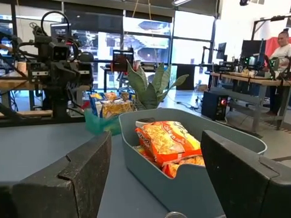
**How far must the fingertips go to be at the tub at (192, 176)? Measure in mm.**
172 mm from the fingertips.

